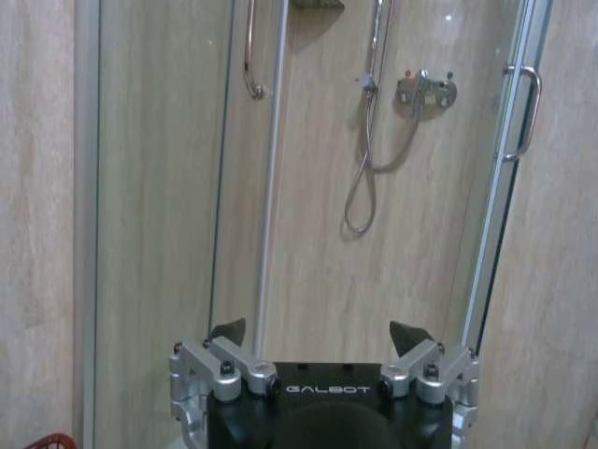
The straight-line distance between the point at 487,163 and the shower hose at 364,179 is 51.5 centimetres.
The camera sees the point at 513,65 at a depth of 65.5 centimetres.
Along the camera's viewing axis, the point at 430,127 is 109.9 centimetres out.
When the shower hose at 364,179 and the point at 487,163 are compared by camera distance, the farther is the shower hose at 364,179.
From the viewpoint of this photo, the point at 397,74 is 113.9 centimetres away.
